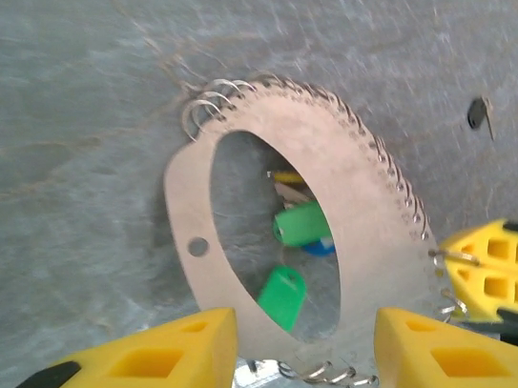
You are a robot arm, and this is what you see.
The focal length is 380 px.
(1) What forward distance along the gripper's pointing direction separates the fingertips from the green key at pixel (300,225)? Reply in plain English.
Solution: Roughly 113mm.
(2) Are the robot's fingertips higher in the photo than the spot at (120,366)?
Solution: Yes.
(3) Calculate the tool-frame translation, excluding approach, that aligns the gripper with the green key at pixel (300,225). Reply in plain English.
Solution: The gripper should go 3mm left and 41mm down.
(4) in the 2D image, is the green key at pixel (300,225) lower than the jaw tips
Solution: No.
